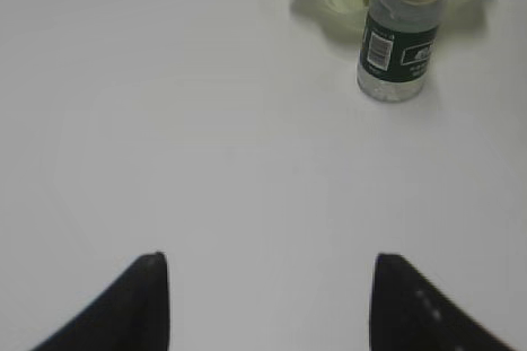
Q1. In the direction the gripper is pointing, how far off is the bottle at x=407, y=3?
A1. 32.5 cm

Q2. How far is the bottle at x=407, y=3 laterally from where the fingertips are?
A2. right: 10.8 cm

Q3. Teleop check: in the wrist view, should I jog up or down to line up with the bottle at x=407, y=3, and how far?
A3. up: 2.6 cm

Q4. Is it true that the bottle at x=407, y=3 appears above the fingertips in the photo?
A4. yes

